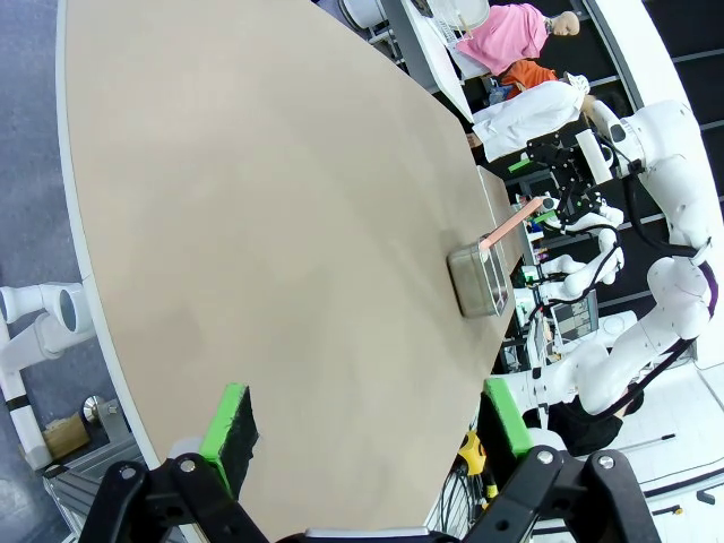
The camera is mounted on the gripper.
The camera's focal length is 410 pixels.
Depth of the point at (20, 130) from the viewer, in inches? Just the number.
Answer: 30.9
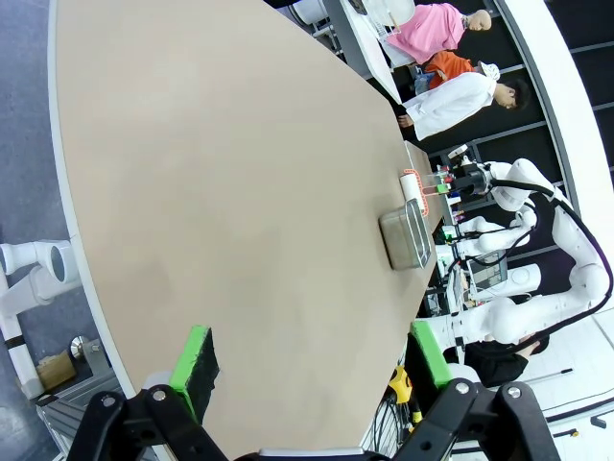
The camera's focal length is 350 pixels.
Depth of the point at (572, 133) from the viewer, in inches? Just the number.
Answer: 123.6
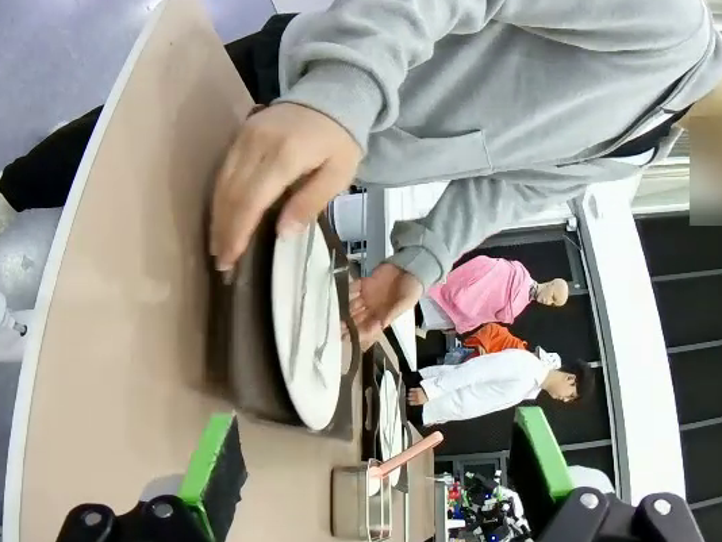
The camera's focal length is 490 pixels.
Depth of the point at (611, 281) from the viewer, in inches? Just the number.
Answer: 173.5
